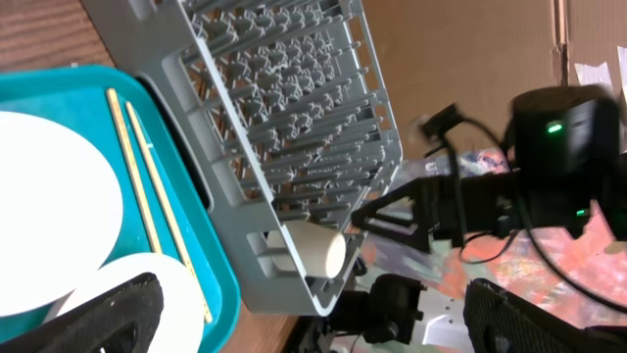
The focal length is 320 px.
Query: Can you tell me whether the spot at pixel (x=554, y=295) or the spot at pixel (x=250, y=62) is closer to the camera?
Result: the spot at pixel (x=250, y=62)
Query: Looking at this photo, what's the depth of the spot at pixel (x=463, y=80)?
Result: ~29.9 in
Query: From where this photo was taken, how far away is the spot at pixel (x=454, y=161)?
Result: ~12.4 in
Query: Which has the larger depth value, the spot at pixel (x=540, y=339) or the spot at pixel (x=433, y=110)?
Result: the spot at pixel (x=433, y=110)
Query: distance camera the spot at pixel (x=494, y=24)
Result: ~27.0 in
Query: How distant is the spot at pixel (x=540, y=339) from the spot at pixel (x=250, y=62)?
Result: ~18.0 in
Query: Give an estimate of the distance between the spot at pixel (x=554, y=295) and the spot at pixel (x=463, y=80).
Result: ~25.9 in
